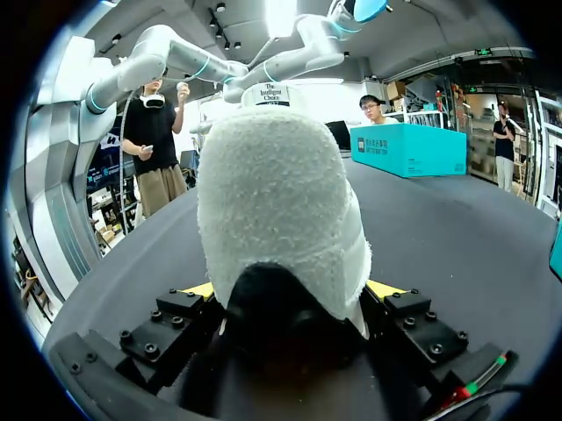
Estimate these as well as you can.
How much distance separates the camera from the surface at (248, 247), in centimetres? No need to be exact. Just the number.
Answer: 6
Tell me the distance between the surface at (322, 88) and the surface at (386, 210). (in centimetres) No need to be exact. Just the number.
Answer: 497
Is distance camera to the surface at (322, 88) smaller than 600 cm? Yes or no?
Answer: Yes
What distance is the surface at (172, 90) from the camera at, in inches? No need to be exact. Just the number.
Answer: 135
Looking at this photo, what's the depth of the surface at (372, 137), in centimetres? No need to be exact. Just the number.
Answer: 51
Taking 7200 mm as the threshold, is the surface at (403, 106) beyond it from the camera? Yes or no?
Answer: No
